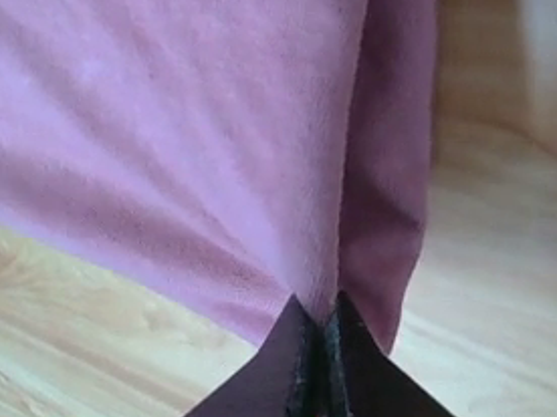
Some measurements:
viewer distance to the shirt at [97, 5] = 17.8 cm
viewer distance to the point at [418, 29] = 14.1 cm
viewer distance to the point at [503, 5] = 13.2 cm
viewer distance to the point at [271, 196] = 16.5 cm
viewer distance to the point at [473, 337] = 17.4 cm
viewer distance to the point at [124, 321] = 26.1 cm
